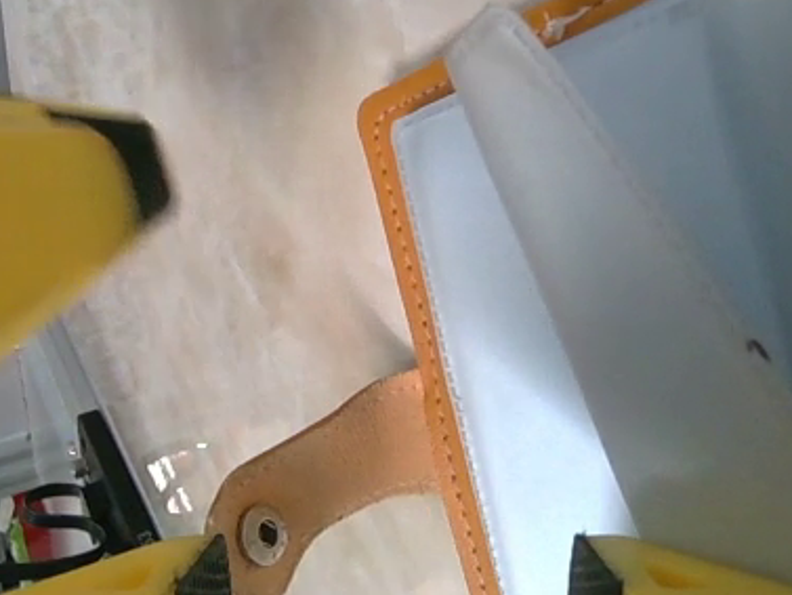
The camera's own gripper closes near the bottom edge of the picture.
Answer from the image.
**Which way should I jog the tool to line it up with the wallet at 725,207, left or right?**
right

